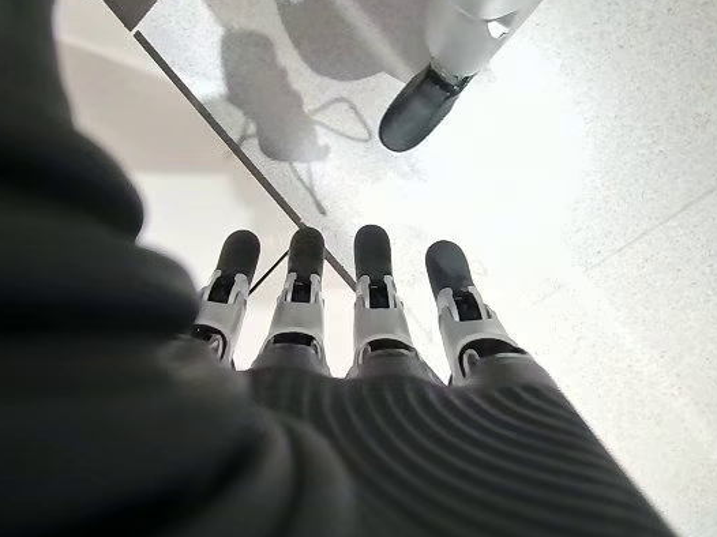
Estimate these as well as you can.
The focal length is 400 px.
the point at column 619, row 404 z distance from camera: 62.9 centimeters.
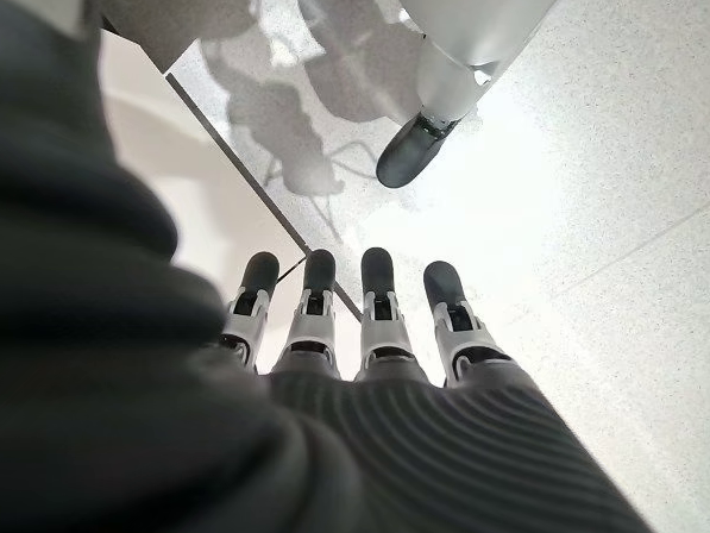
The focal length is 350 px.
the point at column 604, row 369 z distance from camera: 59.3 centimeters.
